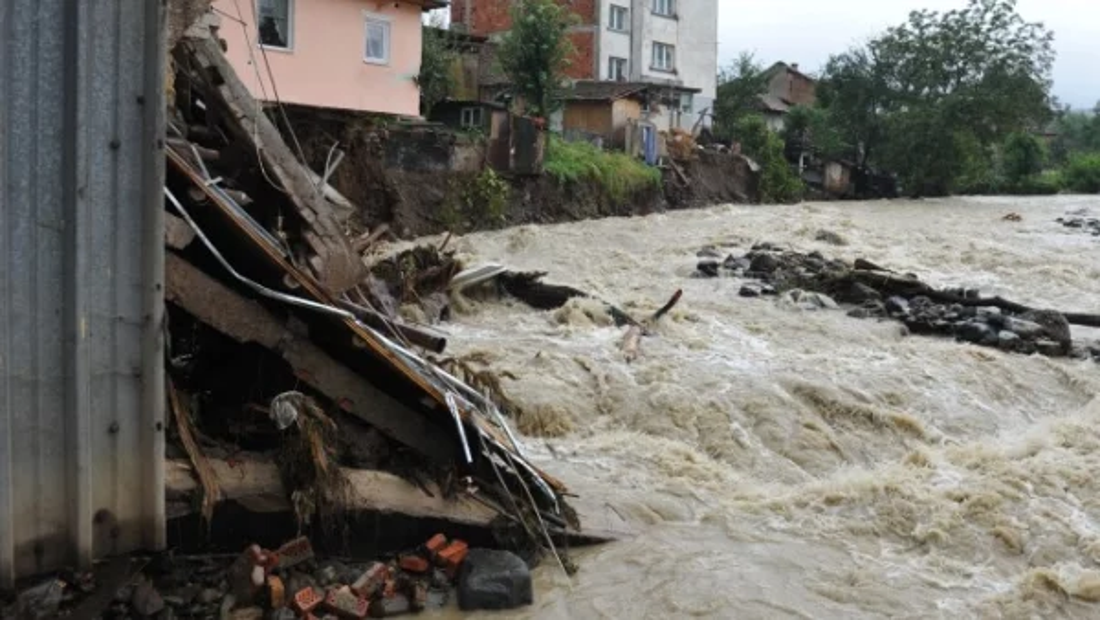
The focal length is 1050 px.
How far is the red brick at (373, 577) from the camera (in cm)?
511.3
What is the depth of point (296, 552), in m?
5.062
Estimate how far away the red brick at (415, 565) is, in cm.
534.8
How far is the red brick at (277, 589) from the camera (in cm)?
476.6
